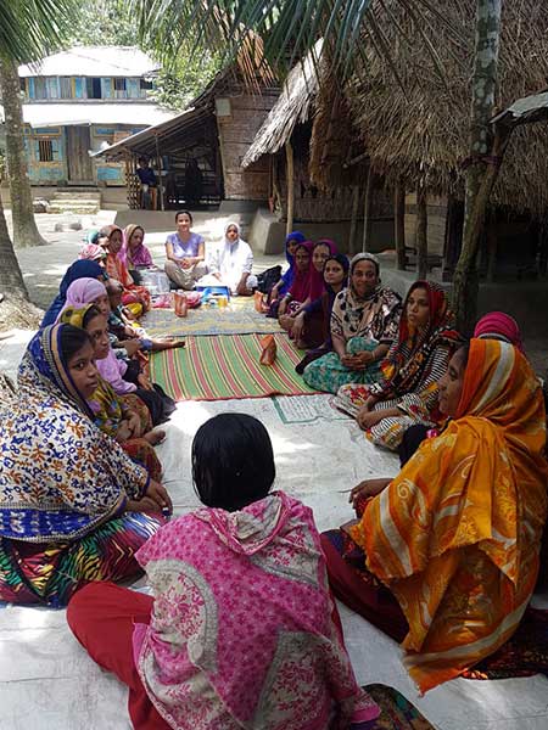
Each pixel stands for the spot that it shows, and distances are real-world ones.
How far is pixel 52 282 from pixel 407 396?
22.5 feet

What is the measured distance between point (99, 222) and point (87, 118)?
4.47 meters

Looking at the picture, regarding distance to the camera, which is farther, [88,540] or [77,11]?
[77,11]

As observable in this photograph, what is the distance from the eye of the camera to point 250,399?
437 cm

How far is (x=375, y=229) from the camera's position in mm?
11922

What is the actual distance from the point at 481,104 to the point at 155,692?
3750 millimetres

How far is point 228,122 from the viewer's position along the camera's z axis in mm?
14062

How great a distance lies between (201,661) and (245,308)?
6.31 meters

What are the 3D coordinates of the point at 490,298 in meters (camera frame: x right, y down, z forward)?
(2.29, -0.70, 6.39)

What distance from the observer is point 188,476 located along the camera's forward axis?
3295 mm

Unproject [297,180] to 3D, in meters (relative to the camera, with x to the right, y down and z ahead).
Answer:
(0.46, -3.59, 11.73)

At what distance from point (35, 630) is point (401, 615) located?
1270mm

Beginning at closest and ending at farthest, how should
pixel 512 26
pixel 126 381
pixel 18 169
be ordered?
pixel 126 381
pixel 512 26
pixel 18 169

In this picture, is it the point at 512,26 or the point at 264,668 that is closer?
the point at 264,668

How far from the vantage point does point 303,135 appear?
430 inches

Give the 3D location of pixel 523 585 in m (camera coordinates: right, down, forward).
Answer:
(0.78, 0.69, 1.88)

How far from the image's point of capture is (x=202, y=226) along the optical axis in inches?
569

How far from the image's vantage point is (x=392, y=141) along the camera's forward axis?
5617 mm

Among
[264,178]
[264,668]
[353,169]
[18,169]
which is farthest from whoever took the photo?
[264,178]

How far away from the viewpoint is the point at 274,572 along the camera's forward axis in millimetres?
1256

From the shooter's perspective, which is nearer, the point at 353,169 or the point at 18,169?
the point at 353,169

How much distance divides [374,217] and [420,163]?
21.7ft

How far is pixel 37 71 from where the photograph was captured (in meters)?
7.99
